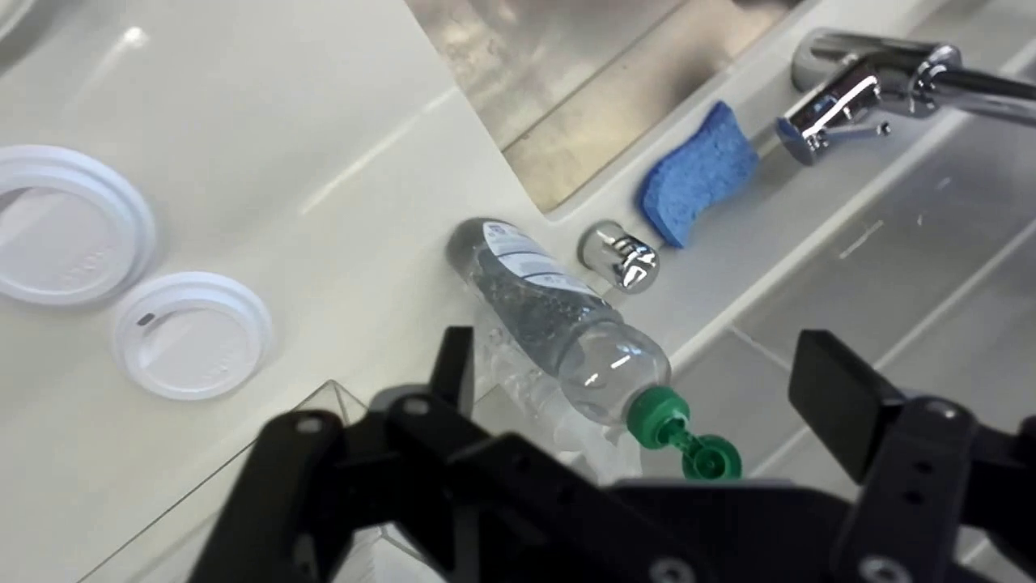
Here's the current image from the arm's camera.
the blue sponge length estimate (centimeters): 10.5
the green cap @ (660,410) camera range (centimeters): 28.1
